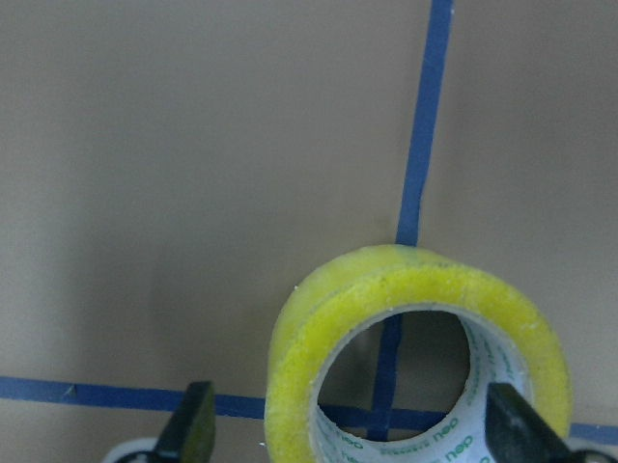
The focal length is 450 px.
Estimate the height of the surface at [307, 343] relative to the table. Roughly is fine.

5cm

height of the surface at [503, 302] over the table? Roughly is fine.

5cm

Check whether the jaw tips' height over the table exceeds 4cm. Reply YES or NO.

YES

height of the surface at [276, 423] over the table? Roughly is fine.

5cm

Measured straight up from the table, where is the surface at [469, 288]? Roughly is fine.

5cm

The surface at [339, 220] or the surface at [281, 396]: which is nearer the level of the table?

the surface at [339, 220]

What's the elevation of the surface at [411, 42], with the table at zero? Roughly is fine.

0cm

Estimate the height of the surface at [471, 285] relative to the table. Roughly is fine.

5cm

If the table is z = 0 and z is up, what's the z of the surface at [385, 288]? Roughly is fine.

5cm

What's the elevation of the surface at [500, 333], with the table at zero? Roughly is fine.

5cm

